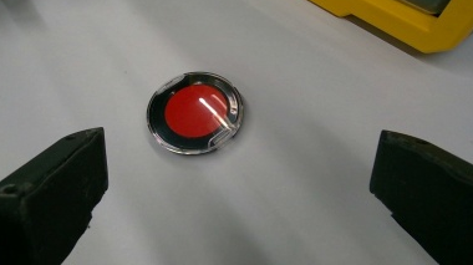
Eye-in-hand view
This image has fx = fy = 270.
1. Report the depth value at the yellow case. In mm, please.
Approx. 172mm
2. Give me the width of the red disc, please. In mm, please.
Approx. 40mm
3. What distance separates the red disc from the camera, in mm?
Approx. 177mm
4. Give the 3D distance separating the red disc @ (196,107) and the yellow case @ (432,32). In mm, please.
Approx. 159mm
